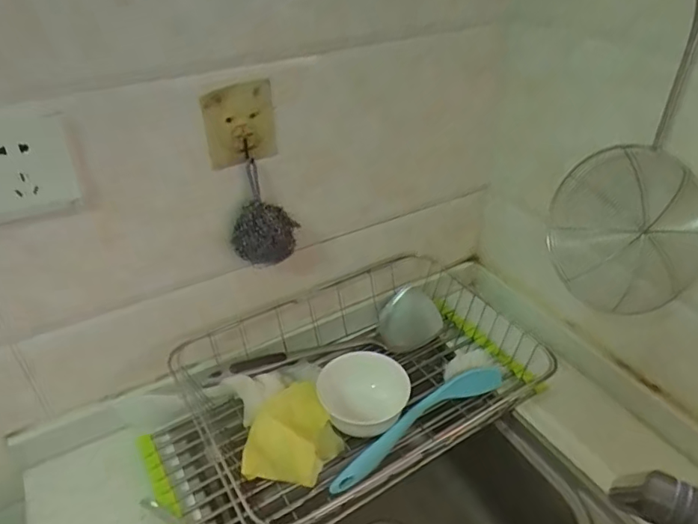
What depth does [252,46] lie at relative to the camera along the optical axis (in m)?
0.51

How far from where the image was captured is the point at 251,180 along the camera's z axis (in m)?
0.58

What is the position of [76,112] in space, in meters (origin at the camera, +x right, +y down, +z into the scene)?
(-0.245, -0.134, 0.473)

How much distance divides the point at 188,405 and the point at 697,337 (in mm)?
584

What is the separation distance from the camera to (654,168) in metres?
0.54

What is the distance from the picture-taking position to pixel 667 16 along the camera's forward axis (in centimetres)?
48.0

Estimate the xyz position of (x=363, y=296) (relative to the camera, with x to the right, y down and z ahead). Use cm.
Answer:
(2.2, 4.9, 76.1)

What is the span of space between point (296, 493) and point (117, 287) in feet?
0.97

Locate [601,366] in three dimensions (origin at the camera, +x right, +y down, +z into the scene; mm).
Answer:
(333, 138, 694)

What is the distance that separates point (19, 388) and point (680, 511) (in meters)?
0.62

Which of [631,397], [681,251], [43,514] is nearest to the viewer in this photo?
[681,251]

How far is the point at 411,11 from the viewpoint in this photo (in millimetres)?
675

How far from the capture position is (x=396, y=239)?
74.6 centimetres

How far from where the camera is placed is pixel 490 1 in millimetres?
733

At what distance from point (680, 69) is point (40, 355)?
2.323 feet

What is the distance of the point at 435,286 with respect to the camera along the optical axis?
783 millimetres

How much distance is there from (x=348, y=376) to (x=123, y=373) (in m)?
0.27

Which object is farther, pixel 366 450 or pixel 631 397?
pixel 631 397

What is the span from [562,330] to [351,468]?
0.35 m

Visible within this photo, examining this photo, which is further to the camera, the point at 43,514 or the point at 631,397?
the point at 631,397

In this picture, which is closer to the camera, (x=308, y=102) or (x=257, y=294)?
(x=308, y=102)

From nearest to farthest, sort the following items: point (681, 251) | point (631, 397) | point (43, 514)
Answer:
point (681, 251), point (43, 514), point (631, 397)

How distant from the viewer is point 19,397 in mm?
590
